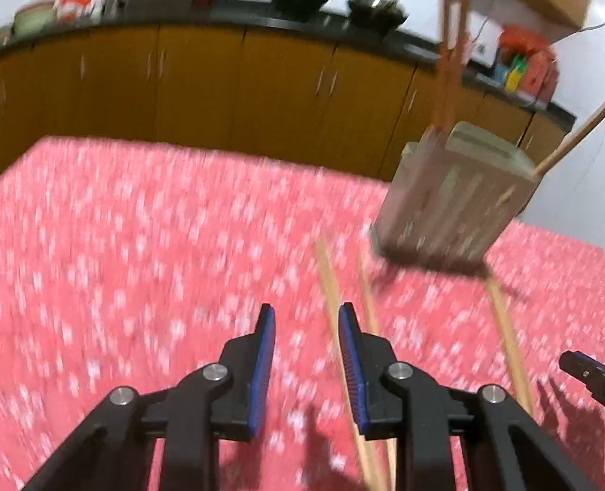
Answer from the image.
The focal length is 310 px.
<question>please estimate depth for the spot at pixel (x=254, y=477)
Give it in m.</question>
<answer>0.148 metres</answer>
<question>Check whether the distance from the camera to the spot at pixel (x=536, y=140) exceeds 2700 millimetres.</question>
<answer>no</answer>
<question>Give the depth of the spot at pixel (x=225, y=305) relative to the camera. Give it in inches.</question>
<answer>9.3 inches</answer>
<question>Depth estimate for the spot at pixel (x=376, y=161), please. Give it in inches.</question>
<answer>58.4 inches</answer>
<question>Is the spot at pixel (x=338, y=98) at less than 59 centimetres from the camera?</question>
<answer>no</answer>
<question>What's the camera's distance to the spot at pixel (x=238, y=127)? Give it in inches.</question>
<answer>52.0 inches</answer>
